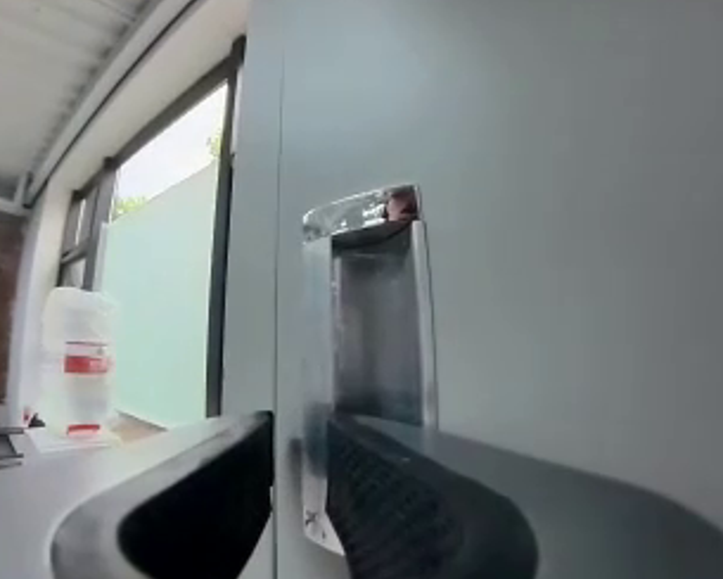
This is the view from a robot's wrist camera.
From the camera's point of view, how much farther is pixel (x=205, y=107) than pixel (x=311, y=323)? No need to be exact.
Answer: roughly 151 cm
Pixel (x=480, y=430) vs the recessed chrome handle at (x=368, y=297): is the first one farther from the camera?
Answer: no
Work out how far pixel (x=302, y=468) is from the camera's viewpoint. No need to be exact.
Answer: roughly 12 cm
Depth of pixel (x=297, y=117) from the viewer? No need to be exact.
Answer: roughly 12 cm
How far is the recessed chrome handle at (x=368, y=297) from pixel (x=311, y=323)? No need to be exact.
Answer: roughly 2 cm
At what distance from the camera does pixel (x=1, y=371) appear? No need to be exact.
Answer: roughly 255 cm
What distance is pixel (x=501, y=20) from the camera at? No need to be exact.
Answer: roughly 9 cm
